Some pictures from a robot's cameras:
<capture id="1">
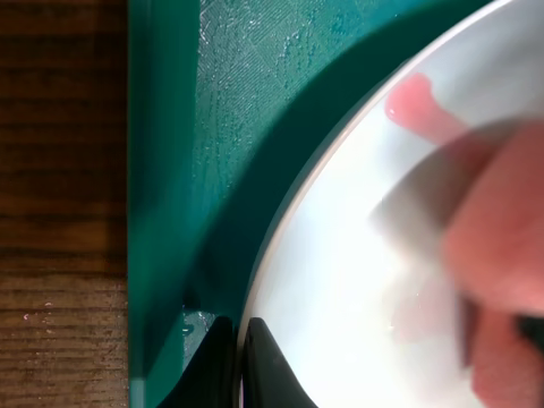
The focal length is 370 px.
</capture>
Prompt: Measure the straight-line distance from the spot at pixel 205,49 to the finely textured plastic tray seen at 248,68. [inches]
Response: Roughly 0.4 in.

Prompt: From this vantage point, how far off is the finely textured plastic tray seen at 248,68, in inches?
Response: The camera is 3.3 in from the finely textured plastic tray seen at 248,68.

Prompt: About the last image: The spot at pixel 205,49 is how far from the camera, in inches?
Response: I'd estimate 3.2 in.

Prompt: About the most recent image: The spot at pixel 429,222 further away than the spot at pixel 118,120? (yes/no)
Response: yes

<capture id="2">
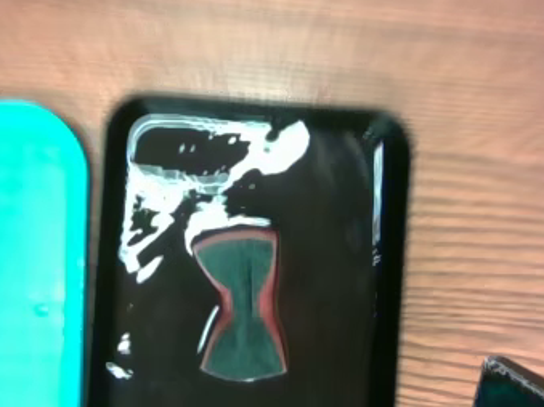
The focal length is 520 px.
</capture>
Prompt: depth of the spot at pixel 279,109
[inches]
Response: Depth: 13.4 in.

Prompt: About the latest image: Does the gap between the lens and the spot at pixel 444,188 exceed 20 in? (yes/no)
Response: no

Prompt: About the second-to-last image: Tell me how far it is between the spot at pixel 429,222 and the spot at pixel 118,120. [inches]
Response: The distance is about 3.6 in.

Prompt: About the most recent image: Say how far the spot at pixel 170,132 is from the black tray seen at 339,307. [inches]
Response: approx 6.2 in

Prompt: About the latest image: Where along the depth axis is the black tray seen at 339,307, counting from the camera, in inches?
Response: I'd estimate 13.5 in.

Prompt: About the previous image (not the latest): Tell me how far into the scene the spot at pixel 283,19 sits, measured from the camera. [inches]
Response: Close to 3.3 in.

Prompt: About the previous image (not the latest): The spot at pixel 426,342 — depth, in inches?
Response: The camera is 5.1 in from the spot at pixel 426,342.

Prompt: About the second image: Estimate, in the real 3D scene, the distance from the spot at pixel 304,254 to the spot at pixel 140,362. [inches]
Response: About 5.0 in.

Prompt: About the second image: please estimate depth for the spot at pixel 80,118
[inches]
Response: It's 13.3 in away.

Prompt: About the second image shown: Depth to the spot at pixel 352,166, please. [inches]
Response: It's about 13.5 in away.

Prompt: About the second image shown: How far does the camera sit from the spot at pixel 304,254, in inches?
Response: Depth: 13.5 in.

